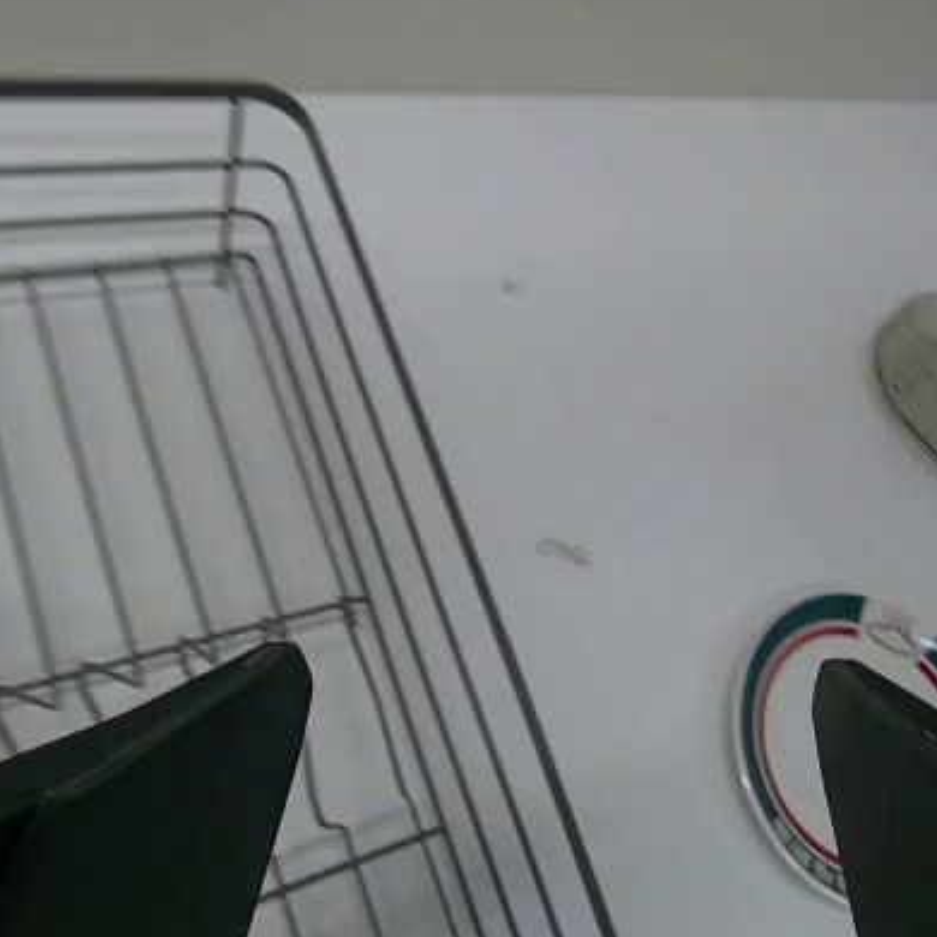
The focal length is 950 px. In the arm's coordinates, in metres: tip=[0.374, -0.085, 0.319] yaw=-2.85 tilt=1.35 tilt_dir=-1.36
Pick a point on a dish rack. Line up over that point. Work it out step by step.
Dish rack: at (130, 450)
Spot straight below the gripper: (328, 888)
Gap right in the image ~ -0.116 m
Gap up in the image ~ 0.185 m
Image right, in the arm's axes = (cos(yaw), sin(yaw)) = (cos(-2.85), sin(-2.85)) = (-0.958, -0.287)
Image up, in the arm's axes = (-sin(yaw), cos(yaw)) = (0.287, -0.958)
Move = gap right * image right + gap up * image up = -0.116 * (-0.958, -0.287) + 0.185 * (0.287, -0.958) = (0.164, -0.144) m
Goal = tip + move = (0.374, -0.085) + (0.164, -0.144) = (0.538, -0.229) m
Distance to move = sqrt(0.164**2 + (-0.144)**2) = 0.218 m
Lined up to begin with (within 0.02 m)? 0.218 >= 0.02, so no
